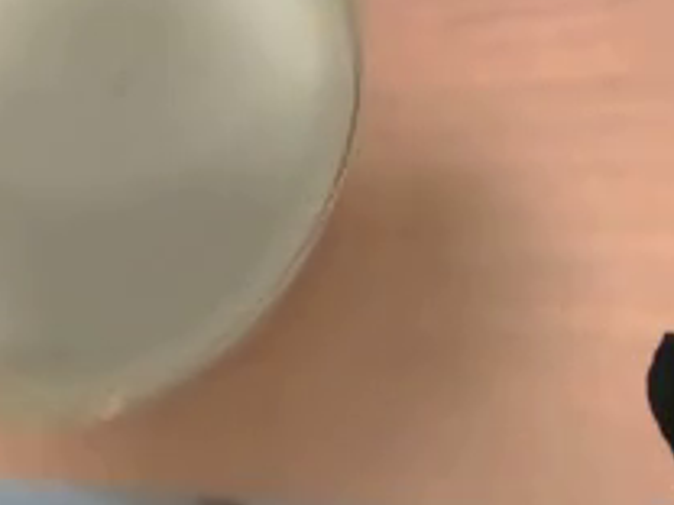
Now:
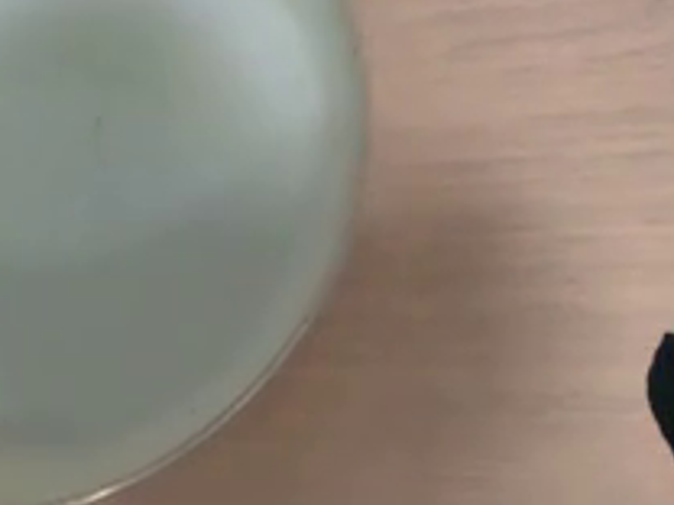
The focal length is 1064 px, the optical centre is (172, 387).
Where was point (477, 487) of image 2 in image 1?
[453, 412]
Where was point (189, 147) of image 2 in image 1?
[203, 106]
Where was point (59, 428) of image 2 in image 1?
[80, 357]
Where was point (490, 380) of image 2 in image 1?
[467, 318]
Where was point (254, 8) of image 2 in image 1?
out of view
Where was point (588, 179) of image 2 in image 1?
[561, 141]
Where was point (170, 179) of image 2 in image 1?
[184, 135]
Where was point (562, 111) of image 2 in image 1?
[540, 80]
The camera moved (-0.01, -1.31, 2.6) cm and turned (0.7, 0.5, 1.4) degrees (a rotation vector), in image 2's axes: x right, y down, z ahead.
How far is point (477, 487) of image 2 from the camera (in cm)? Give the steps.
Match in image 1: (453, 412)
Lens distortion: small
Corrected for the turn = (453, 412) rotated by (-0.7, -0.5, -1.4) degrees = (444, 418)
Disparity in y = 418 − 487 = -69 px
Pixels from centre = 418 − 387 = 31 px
Depth = (focal length × move down − pixels from centre × move ahead) ÷ disparity = (1064 × (-1.31) − 31 × 2.6) ÷ (-69) = (-1393.84 − 80.6) ÷ (-69) = -1474.44 ÷ (-69) = 21.4 cm
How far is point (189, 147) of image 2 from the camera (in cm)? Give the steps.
Match in image 1: (203, 106)
Lens distortion: small
Corrected for the turn = (203, 106) rotated by (-0.7, -0.5, -1.4) degrees = (187, 119)
Disparity in y = 119 − 147 = -28 px
Pixels from centre = 119 − 387 = -268 px
Depth = (focal length × move down − pixels from centre × move ahead) ÷ disparity = (1064 × (-1.31) − (-268) × 2.6) ÷ (-28) = (-1393.84 − (-696.8)) ÷ (-28) = -697.04 ÷ (-28) = 24.9 cm
